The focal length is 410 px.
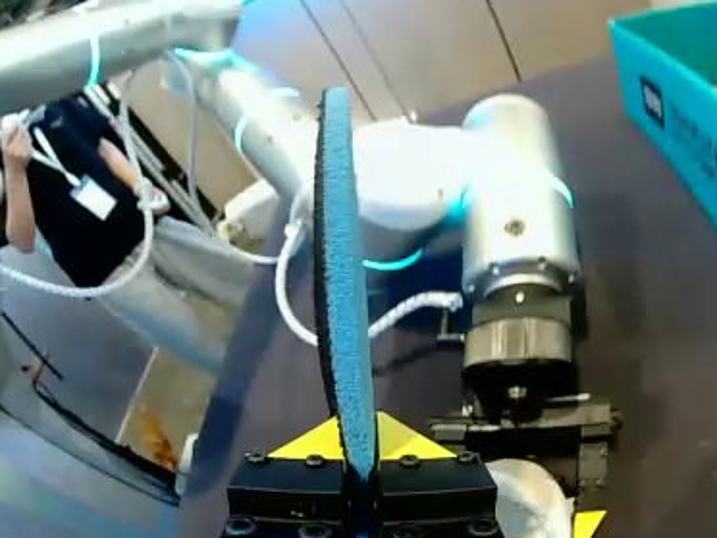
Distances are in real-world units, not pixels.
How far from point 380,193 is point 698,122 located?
31.5 centimetres

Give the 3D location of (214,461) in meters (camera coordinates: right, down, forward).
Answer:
(-0.174, 0.233, 0.431)

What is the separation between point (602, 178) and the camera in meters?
0.420

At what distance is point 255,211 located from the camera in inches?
87.53

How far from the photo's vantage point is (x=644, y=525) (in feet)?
0.615

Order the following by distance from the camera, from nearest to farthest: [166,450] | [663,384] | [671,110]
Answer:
1. [663,384]
2. [671,110]
3. [166,450]

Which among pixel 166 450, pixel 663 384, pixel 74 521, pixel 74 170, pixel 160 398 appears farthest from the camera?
pixel 160 398

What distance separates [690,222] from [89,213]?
1.265 metres

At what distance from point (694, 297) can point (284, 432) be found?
434mm

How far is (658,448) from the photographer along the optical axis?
0.219 m

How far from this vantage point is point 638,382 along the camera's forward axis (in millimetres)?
260

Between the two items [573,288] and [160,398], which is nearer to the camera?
[573,288]

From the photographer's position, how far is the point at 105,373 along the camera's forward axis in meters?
1.992

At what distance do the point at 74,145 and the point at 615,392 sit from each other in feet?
4.194

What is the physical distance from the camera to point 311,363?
467 millimetres

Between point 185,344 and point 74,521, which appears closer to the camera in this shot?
point 74,521

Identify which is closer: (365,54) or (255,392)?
(255,392)

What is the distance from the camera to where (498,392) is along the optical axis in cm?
22.5

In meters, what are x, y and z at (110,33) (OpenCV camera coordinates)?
(-0.279, -0.263, 0.336)

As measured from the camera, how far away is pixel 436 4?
4.793 feet

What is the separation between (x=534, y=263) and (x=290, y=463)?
23.1cm

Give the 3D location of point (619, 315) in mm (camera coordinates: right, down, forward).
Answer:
(232, 42, 307)

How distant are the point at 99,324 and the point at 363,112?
6.396 feet
